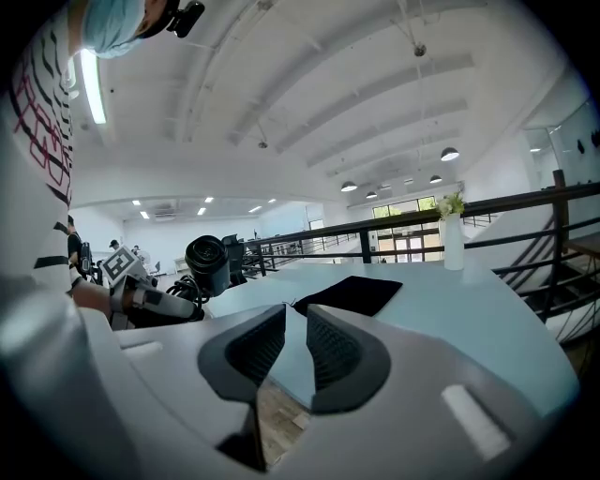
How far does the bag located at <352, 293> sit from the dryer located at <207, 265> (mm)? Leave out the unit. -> 504
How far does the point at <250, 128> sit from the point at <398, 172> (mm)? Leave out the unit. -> 5413
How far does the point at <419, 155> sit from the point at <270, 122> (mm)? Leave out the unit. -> 4920
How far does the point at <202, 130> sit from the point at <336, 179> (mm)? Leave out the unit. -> 4884
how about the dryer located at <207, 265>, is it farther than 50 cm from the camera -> Nope.
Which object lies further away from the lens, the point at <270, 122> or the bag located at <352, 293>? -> point at <270, 122>
